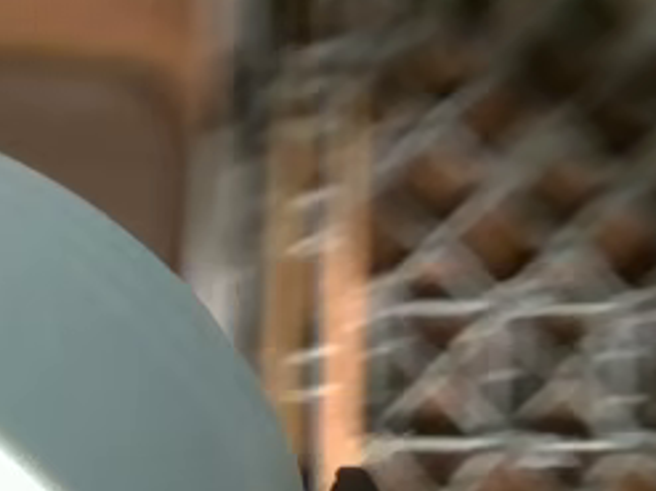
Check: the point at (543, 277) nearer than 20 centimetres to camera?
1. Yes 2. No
2. No
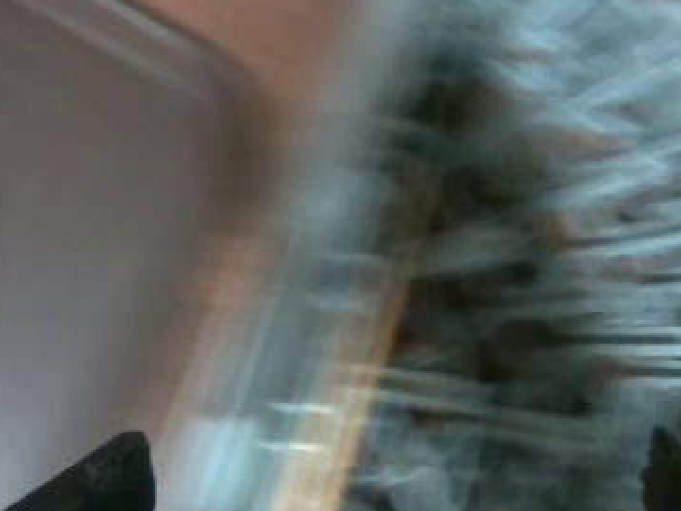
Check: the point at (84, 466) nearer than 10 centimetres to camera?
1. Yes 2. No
1. Yes
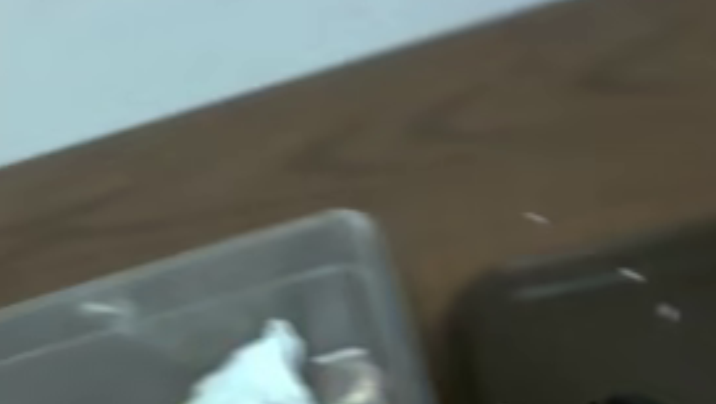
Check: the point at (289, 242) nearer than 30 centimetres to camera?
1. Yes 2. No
2. No
